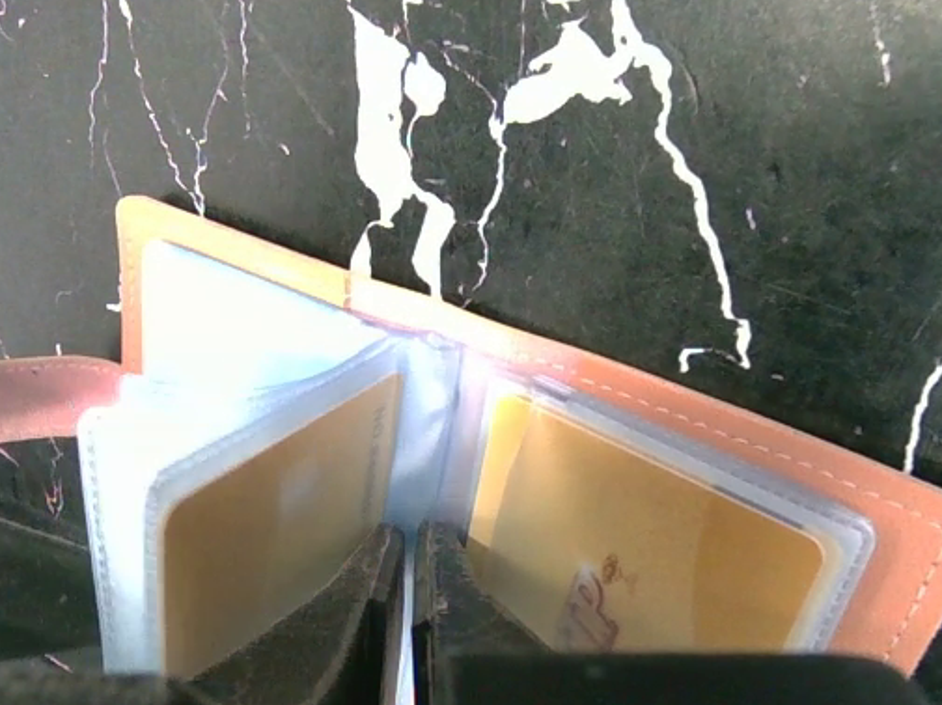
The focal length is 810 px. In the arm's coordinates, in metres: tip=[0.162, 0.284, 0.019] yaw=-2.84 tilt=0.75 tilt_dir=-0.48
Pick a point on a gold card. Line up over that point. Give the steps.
Gold card: at (625, 558)
Where the gripper would land: (428, 527)
Gap right in the image ≈ 0.042 m
Gap up in the image ≈ 0.010 m, after correcting for the viewing angle (in raw pixels, the point is below the landing spot)
Image right, in the arm's axes = (cos(yaw), sin(yaw)) = (cos(-2.84), sin(-2.84)) = (-0.955, -0.297)
Image up, in the arm's axes = (-sin(yaw), cos(yaw)) = (0.297, -0.955)
Move = gap right × image right + gap up × image up = 0.042 × (-0.955, -0.297) + 0.010 × (0.297, -0.955) = (-0.037, -0.022) m
Goal = tip + move = (0.162, 0.284) + (-0.037, -0.022) = (0.125, 0.262) m
Distance to move = √((-0.037)² + (-0.022)²) = 0.043 m
Lined up before moving (within 0.02 m)? 0.043 ≥ 0.02, so no
